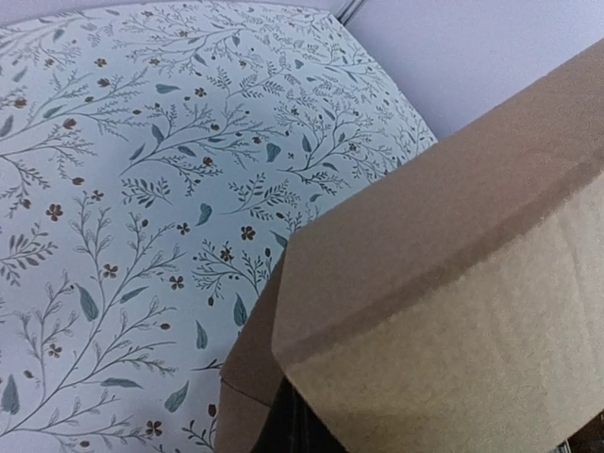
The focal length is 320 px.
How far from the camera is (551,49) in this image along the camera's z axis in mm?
456

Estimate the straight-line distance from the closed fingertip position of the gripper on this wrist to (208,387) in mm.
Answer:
198

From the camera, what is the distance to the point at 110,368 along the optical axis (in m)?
0.214

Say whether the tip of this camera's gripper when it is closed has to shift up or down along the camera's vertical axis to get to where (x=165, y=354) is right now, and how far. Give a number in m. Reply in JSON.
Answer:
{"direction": "down", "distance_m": 0.061}

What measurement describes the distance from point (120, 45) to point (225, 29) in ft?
0.615

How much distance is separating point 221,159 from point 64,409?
11.77 inches

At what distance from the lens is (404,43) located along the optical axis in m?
0.686

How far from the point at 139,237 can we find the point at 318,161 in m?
0.257

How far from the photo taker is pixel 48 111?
0.868 feet

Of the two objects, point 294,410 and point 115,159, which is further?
point 115,159

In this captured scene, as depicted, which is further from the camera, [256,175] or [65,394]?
[256,175]

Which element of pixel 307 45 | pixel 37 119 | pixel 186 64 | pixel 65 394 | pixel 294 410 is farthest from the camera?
pixel 307 45

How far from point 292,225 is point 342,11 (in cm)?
68.3

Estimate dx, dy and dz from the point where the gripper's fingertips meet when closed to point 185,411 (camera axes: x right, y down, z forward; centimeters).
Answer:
(-9.7, 10.8, 13.7)

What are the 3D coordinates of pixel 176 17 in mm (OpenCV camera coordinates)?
(-198, -330, 424)

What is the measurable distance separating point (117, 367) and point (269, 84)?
1.369ft

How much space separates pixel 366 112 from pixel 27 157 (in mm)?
526

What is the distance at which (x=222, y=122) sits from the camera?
379mm

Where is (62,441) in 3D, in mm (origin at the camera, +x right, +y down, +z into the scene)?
(-187, 174, 165)

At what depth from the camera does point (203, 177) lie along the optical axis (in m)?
0.335

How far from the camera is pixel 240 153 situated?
0.374 meters

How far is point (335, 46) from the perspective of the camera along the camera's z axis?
0.624 m

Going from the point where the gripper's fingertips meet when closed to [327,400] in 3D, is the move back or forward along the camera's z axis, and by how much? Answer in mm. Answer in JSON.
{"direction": "back", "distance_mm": 32}

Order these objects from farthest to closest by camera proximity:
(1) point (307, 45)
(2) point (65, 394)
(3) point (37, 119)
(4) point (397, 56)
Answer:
1. (4) point (397, 56)
2. (1) point (307, 45)
3. (3) point (37, 119)
4. (2) point (65, 394)

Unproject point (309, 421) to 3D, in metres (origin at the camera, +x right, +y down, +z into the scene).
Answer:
(0.002, 0.047, 0.066)

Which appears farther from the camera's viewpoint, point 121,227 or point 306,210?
point 306,210

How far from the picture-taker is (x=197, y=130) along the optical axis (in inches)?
14.02
